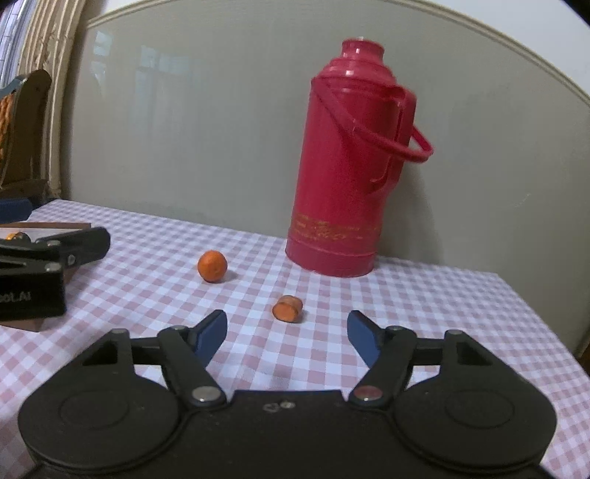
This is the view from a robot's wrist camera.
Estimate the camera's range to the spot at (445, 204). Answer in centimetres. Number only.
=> 48.0
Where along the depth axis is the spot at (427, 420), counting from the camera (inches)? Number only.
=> 1.7
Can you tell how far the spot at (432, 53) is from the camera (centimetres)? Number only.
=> 37.9
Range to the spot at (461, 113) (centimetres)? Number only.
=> 41.2
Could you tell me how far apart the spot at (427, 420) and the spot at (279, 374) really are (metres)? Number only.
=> 0.189
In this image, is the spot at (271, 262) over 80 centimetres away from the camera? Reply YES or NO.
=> NO
